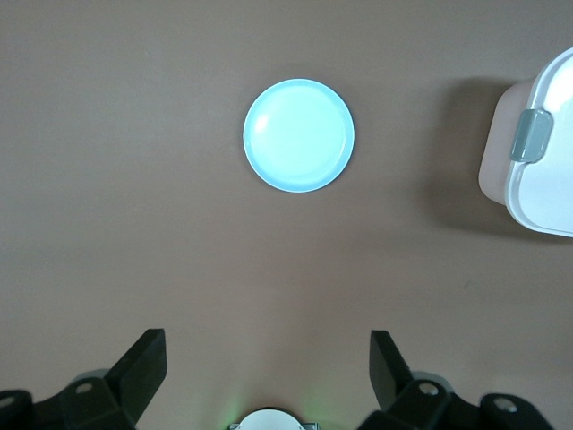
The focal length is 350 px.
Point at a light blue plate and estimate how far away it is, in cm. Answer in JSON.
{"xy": [299, 127], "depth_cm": 58.7}
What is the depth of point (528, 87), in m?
0.467
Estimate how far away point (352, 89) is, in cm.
57.8
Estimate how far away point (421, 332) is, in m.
0.670
